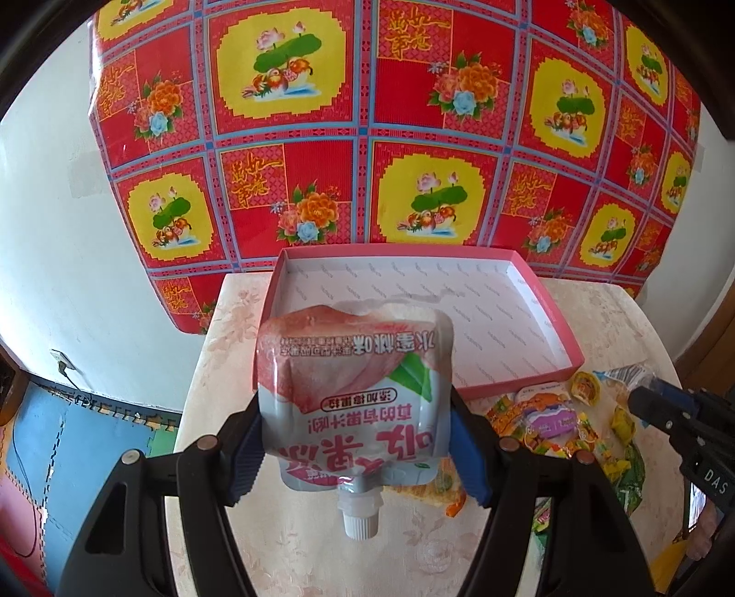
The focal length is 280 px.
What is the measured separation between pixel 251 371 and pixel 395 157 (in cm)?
22.9

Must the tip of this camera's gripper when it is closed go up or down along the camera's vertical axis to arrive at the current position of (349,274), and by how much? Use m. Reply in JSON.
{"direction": "up", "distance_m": 0.076}

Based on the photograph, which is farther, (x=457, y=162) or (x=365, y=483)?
(x=457, y=162)

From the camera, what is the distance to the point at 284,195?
0.26 m

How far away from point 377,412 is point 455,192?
24.7 cm

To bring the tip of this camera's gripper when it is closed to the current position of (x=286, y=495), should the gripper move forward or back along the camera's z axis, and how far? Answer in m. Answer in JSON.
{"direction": "forward", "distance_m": 0.019}

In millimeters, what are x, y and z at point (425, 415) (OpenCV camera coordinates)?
(24, 35, 89)

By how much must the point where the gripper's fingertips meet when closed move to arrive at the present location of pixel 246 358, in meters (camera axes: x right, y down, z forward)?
(-0.092, 0.004, 0.093)

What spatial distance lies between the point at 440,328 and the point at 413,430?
0.121 feet

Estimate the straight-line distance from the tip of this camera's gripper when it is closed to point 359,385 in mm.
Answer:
40

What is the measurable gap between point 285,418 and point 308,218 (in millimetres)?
230

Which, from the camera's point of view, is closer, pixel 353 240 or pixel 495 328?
pixel 495 328

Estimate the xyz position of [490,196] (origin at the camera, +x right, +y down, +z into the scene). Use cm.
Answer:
(14.4, -12.4, 25.7)

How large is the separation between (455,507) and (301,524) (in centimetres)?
9.6

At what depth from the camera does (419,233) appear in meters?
0.29

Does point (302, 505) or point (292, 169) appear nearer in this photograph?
point (302, 505)

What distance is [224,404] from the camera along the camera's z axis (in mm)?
192

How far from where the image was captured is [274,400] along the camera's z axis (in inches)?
3.49

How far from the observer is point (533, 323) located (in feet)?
0.85

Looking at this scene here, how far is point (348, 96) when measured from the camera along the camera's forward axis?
0.620ft

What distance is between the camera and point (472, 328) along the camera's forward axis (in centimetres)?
25.4

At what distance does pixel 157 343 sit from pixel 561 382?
1.919ft

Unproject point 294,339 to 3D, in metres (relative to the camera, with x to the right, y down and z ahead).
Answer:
(-0.020, 0.009, 0.092)

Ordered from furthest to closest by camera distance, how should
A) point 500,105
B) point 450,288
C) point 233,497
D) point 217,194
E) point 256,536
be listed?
point 450,288 > point 217,194 > point 500,105 > point 256,536 > point 233,497

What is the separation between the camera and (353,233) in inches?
11.44

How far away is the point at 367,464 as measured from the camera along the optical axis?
0.09m

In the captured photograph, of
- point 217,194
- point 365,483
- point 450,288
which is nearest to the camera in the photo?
point 365,483
